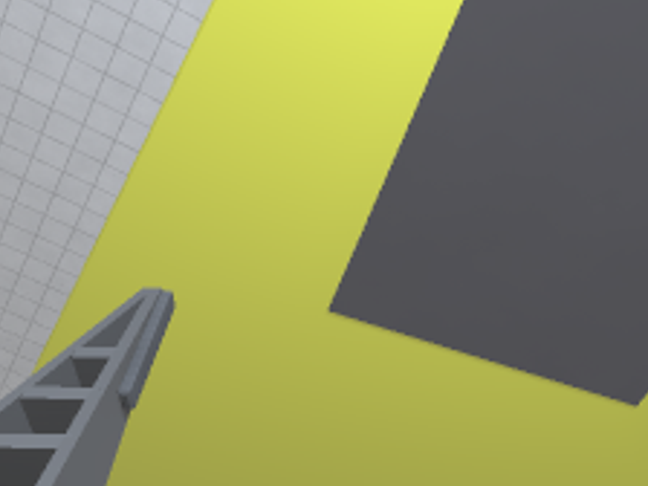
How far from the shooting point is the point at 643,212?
0.405 m

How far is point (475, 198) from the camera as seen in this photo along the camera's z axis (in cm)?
41.7

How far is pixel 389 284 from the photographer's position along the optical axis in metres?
0.469

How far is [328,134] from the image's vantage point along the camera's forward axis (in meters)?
0.407
